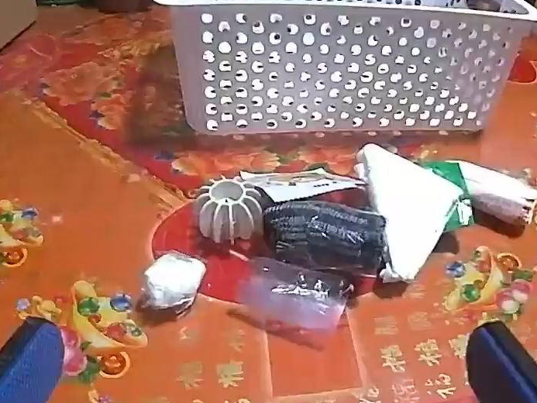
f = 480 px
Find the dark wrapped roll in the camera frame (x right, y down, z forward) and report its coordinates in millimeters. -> (32, 27, 252)
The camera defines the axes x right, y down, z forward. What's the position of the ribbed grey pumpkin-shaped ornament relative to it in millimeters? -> (-22, 19, 280)
